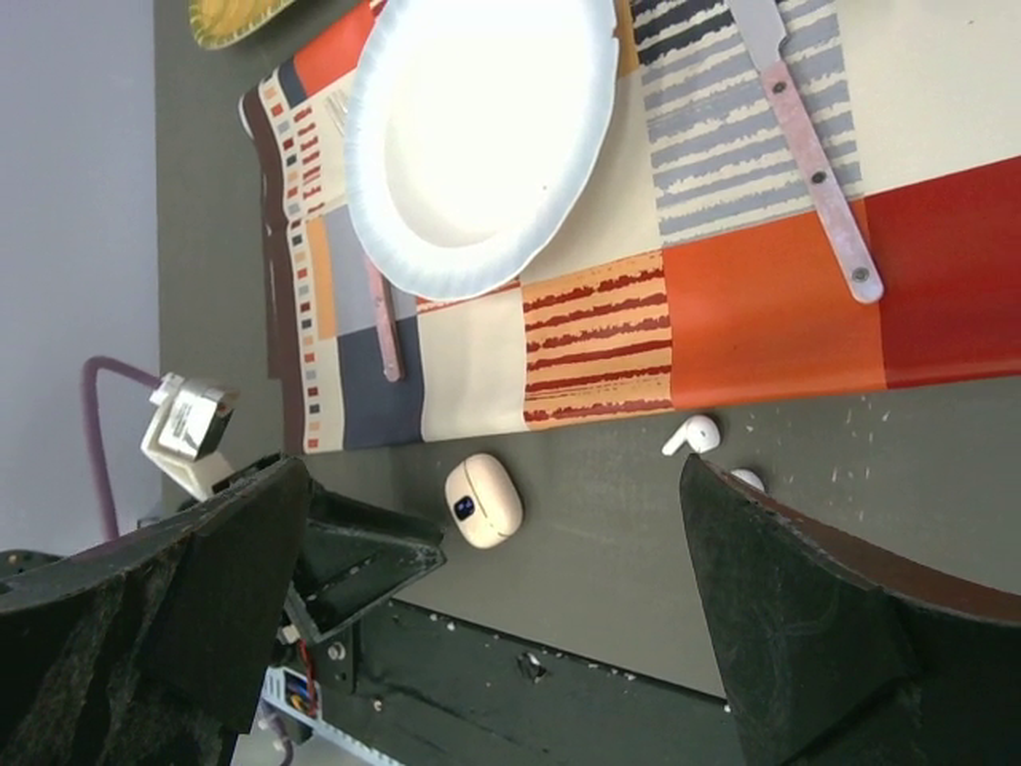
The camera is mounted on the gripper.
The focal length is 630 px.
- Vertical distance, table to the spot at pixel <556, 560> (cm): 0.0
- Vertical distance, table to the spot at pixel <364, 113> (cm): 3.7
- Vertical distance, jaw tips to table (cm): 18.7
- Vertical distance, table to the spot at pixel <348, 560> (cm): 8.1
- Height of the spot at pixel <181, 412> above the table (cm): 14.8
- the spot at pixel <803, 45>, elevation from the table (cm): 0.0
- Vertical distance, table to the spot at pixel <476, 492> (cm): 2.2
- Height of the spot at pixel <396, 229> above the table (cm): 3.4
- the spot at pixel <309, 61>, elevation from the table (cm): 1.5
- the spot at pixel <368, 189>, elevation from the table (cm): 3.7
